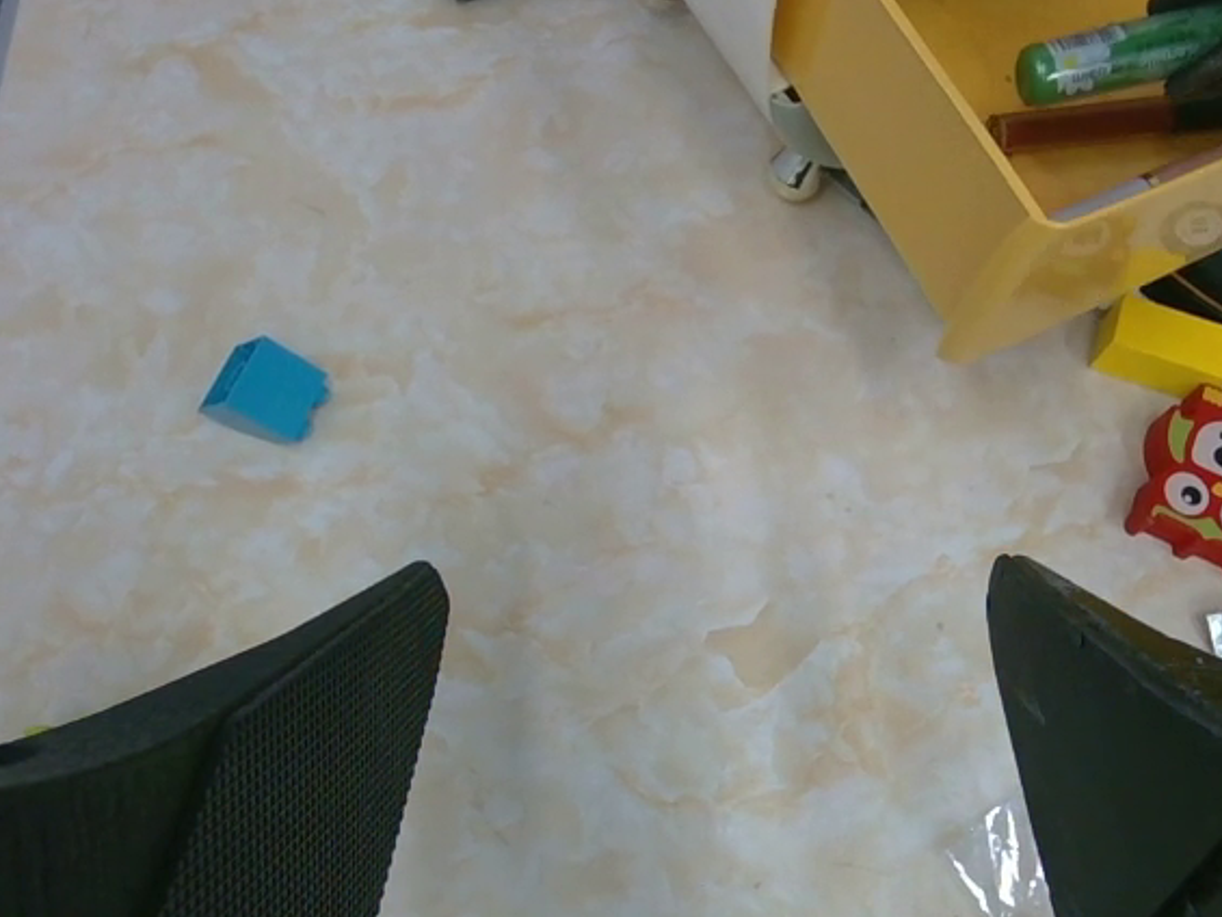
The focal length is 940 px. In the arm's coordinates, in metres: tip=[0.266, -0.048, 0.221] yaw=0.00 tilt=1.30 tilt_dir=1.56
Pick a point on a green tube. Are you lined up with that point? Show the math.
Green tube: pixel (1117, 57)
Spot straight below the gripper: (695, 751)
Gap right in the image ≈ 0.119 m
Gap up in the image ≈ 0.173 m
Image right, in the arm's axes = (cos(yaw), sin(yaw)) = (cos(0.00), sin(0.00)) = (1.000, 0.000)
Image up, in the arm's axes = (-sin(yaw), cos(yaw)) = (0.000, 1.000)
Move = gap right * image right + gap up * image up = 0.119 * (1.000, 0.000) + 0.173 * (0.000, 1.000) = (0.119, 0.173) m
New position = tip + move = (0.266, -0.048) + (0.119, 0.173) = (0.385, 0.125) m
Length of the move = sqrt(0.119^2 + 0.173^2) = 0.210 m
Lined up (within 0.02 m)? 0.210 >= 0.02, so no
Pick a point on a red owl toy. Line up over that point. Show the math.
Red owl toy: pixel (1218, 470)
Spot straight below the gripper: (695, 751)
Gap right in the image ≈ 0.206 m
Gap up in the image ≈ 0.104 m
Image right, in the arm's axes = (cos(yaw), sin(yaw)) = (cos(0.00), sin(0.00)) = (1.000, 0.000)
Image up, in the arm's axes = (-sin(yaw), cos(yaw)) = (0.000, 1.000)
Move = gap right * image right + gap up * image up = 0.206 * (1.000, 0.000) + 0.104 * (0.000, 1.000) = (0.206, 0.104) m
New position = tip + move = (0.266, -0.048) + (0.206, 0.104) = (0.472, 0.056) m
Length of the move = sqrt(0.206^2 + 0.104^2) = 0.231 m
Lined up already (within 0.02 m)? 0.231 >= 0.02, so no
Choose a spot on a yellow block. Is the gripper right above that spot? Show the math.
Yellow block: pixel (1169, 351)
Spot straight below the gripper: (695, 751)
Gap right in the image ≈ 0.192 m
Gap up in the image ≈ 0.153 m
Image right, in the arm's axes = (cos(yaw), sin(yaw)) = (cos(0.00), sin(0.00)) = (1.000, 0.000)
Image up, in the arm's axes = (-sin(yaw), cos(yaw)) = (0.000, 1.000)
Move = gap right * image right + gap up * image up = 0.192 * (1.000, 0.000) + 0.153 * (0.000, 1.000) = (0.192, 0.153) m
New position = tip + move = (0.266, -0.048) + (0.192, 0.153) = (0.458, 0.105) m
Length of the move = sqrt(0.192^2 + 0.153^2) = 0.246 m
Lined up (within 0.02 m)? 0.246 >= 0.02, so no
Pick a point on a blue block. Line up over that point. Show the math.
Blue block: pixel (271, 388)
Spot straight below the gripper: (695, 751)
Gap right in the image ≈ -0.165 m
Gap up in the image ≈ 0.130 m
Image right, in the arm's axes = (cos(yaw), sin(yaw)) = (cos(0.00), sin(0.00)) = (1.000, 0.000)
Image up, in the arm's axes = (-sin(yaw), cos(yaw)) = (0.000, 1.000)
Move = gap right * image right + gap up * image up = -0.165 * (1.000, 0.000) + 0.130 * (0.000, 1.000) = (-0.165, 0.130) m
New position = tip + move = (0.266, -0.048) + (-0.165, 0.130) = (0.101, 0.082) m
Length of the move = sqrt((-0.165)^2 + 0.130^2) = 0.210 m
Lined up already (within 0.02 m)? 0.210 >= 0.02, so no
